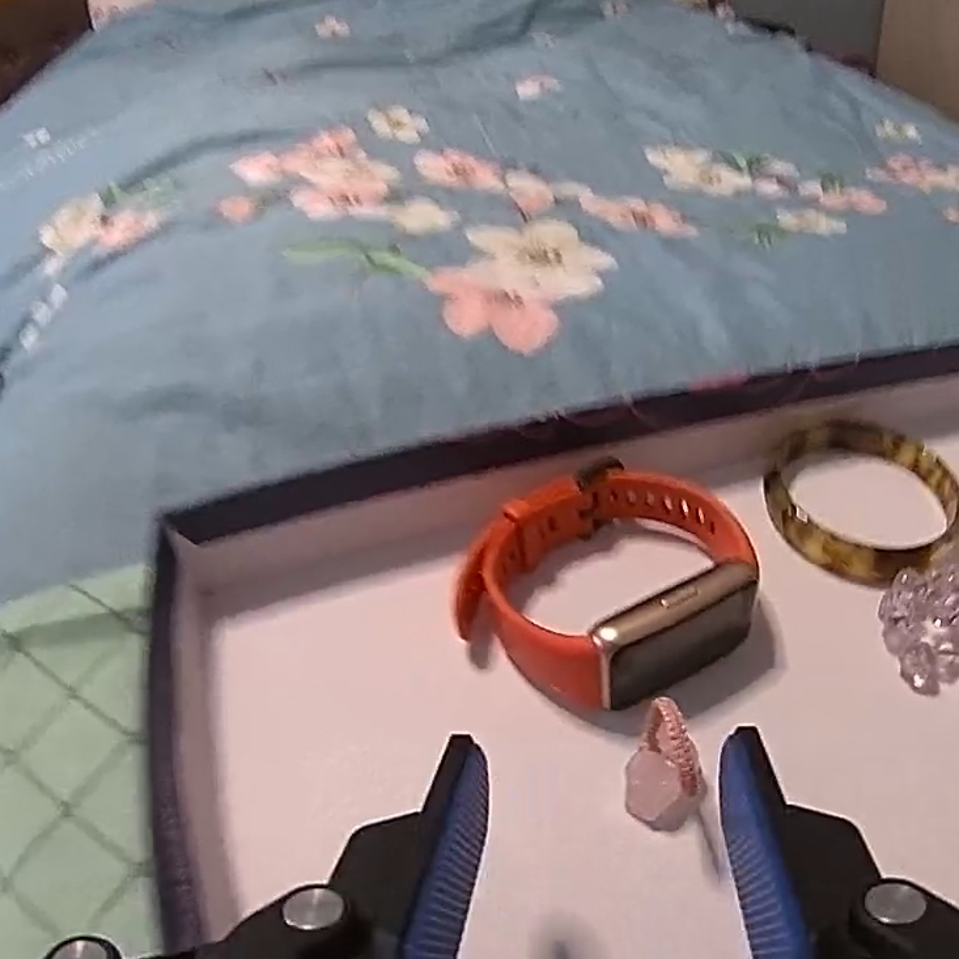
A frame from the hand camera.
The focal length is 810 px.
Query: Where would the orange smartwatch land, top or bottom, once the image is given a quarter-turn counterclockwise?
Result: top
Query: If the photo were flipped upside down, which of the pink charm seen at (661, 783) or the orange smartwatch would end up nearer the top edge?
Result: the pink charm
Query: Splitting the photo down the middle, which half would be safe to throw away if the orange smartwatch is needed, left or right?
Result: left
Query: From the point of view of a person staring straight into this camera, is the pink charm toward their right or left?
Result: left
